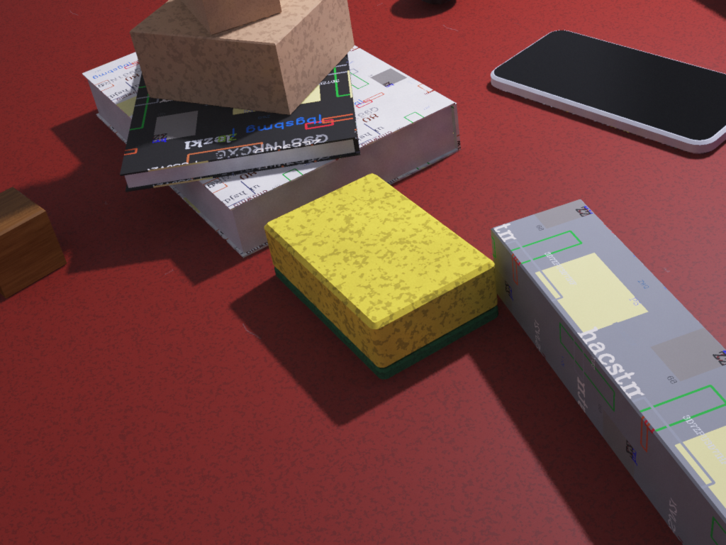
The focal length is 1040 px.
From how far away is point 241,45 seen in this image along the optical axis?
535 millimetres

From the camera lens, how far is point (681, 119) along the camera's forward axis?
555 mm

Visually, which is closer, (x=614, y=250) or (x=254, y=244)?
(x=614, y=250)

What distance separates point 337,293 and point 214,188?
11.5cm

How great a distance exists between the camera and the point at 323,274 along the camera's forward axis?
45.6cm

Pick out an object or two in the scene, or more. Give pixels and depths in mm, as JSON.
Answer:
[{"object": "phone", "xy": [621, 89], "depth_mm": 589}]

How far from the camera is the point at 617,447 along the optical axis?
391 mm

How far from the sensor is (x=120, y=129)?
0.639 m

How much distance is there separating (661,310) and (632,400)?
50 millimetres

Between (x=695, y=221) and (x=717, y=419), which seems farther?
(x=695, y=221)

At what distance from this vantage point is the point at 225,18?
54.0 centimetres

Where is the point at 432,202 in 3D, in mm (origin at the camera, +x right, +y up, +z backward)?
(36, 36, -543)

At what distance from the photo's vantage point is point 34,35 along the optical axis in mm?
787

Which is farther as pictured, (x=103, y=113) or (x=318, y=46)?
(x=103, y=113)

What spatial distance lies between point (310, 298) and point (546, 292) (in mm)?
116

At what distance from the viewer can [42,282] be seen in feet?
1.761

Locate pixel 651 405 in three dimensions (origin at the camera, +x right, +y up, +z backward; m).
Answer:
(0.101, -0.046, -0.363)

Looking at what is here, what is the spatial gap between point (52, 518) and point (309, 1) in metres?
0.300
